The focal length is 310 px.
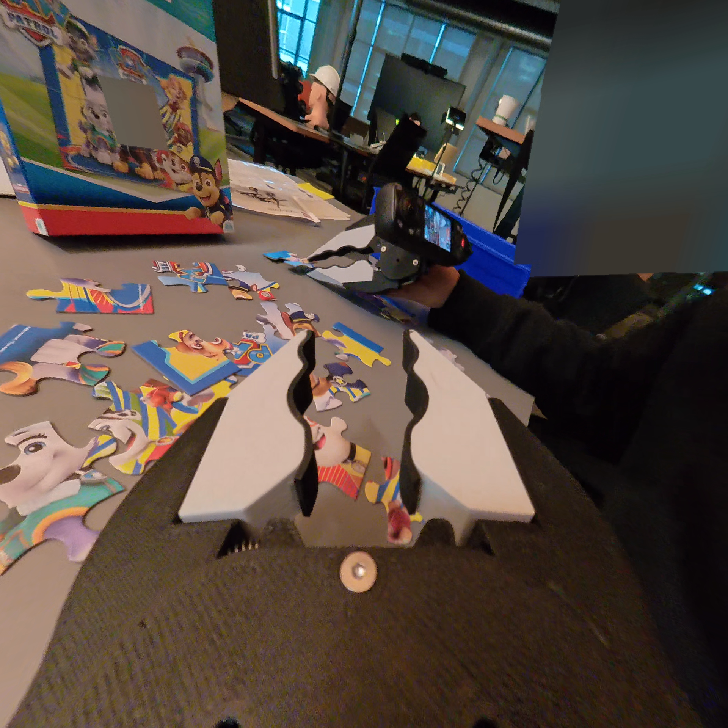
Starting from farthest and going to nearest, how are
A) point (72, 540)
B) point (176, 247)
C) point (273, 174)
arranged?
point (273, 174)
point (176, 247)
point (72, 540)

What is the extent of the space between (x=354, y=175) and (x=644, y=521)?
10.722 feet

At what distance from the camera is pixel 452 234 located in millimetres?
300

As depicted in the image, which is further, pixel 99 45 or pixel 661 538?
pixel 99 45

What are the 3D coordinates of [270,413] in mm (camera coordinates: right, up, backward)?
(-27, -14, -87)

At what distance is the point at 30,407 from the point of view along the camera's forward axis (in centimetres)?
16.3

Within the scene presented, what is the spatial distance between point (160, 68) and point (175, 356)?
0.894 ft

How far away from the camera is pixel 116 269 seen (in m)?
0.273

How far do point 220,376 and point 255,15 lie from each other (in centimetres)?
47.6

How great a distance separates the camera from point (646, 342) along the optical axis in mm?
303

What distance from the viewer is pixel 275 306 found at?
0.321 metres

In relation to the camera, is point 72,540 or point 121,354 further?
point 121,354

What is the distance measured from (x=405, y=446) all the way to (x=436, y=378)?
2.8cm

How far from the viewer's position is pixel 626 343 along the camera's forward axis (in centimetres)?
32.5

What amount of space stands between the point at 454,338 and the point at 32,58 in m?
0.451

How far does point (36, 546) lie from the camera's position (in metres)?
0.125

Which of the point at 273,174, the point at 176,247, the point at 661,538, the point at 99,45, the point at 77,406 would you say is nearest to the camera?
the point at 77,406

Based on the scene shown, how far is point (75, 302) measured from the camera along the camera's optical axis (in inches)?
8.93

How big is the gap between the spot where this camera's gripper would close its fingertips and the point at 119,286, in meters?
0.236

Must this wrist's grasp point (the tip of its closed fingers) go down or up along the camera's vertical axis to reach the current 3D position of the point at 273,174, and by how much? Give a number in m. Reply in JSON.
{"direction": "up", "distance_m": 0.445}

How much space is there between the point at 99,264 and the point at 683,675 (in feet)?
1.555

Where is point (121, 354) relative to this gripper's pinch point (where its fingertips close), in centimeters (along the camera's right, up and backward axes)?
(-16.6, -0.8, -5.7)

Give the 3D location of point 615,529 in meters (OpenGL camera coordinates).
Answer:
(0.184, -0.121, -0.224)

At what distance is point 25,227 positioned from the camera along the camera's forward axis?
26.9 centimetres

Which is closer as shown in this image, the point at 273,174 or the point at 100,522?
the point at 100,522

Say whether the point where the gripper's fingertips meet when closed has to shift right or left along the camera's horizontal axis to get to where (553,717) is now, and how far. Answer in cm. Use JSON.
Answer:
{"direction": "right", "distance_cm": 2.3}

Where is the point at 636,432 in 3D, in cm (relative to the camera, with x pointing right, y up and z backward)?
(22.6, -5.6, -25.3)
